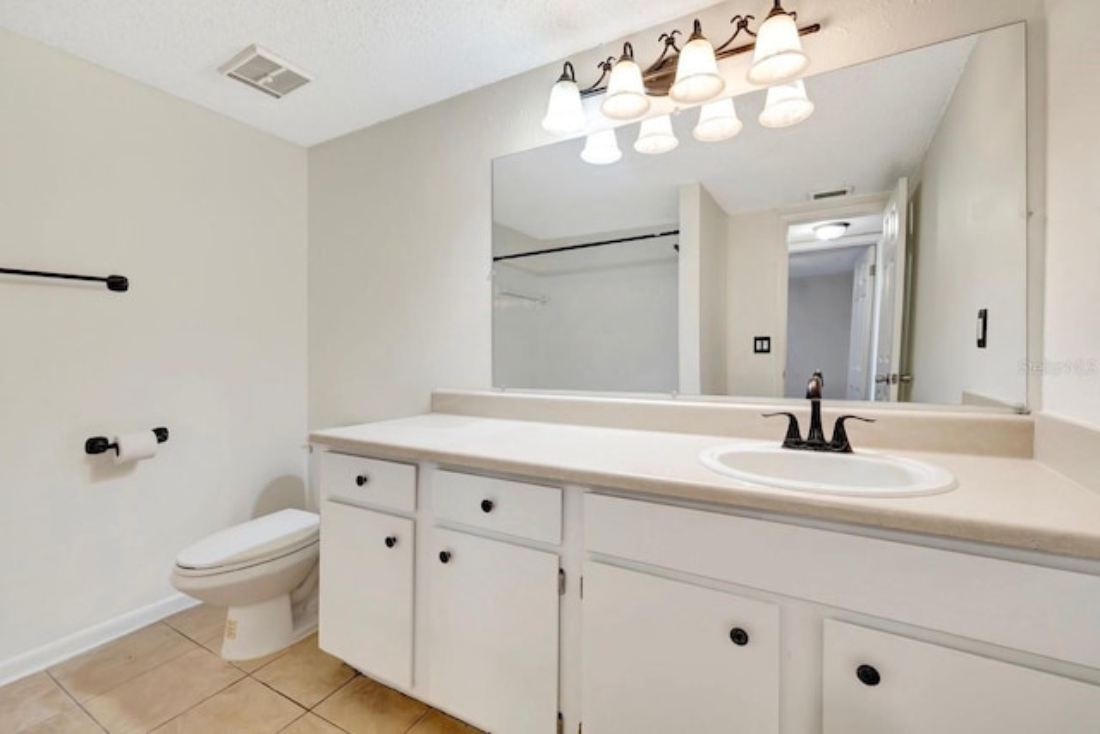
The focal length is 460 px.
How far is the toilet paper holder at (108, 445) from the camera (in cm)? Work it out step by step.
Endpoints: (84, 449), (168, 437)
Real size ≈ 31.2 cm
Size in the image = √((168 - 84)² + (449 - 437)²) = 85 px
Distance from the camera = focal length · real size / size in the image = 460 · 31.2 / 85 = 168.8 cm
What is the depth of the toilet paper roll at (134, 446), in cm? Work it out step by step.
Endpoints: (116, 453), (159, 446)
Real size ≈ 16.3 cm
Size in the image = √((159 - 116)² + (453 - 446)²) = 44 px
Distance from the camera = focal length · real size / size in the image = 460 · 16.3 / 44 = 170.4 cm
